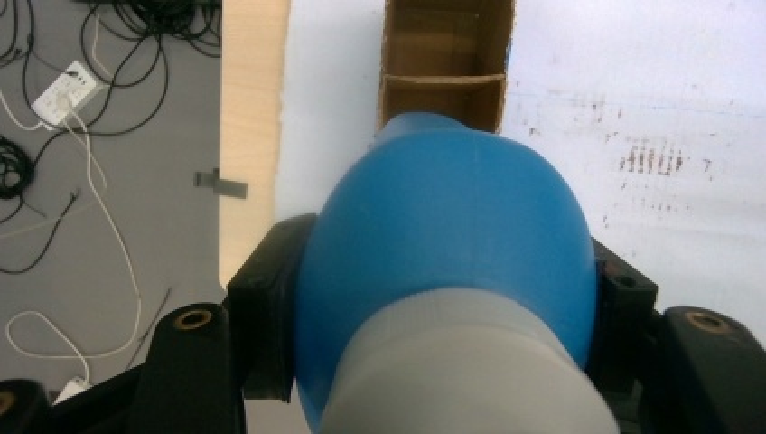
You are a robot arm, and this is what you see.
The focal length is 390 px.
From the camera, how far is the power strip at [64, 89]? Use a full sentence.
The power strip at [64, 89] lies at roughly 116.6 centimeters from the camera.
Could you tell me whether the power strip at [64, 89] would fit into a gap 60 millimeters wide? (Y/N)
N
